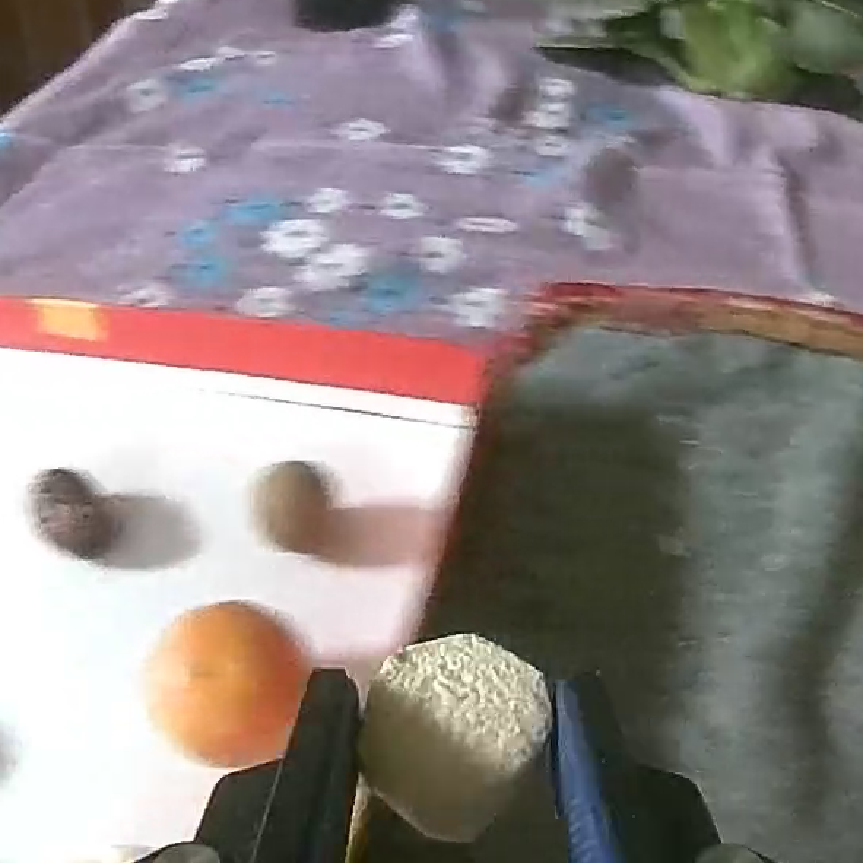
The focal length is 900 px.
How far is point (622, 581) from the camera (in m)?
0.22
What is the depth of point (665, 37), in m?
0.41
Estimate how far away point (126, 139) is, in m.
0.39
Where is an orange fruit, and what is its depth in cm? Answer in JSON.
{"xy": [229, 670], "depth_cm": 16.8}
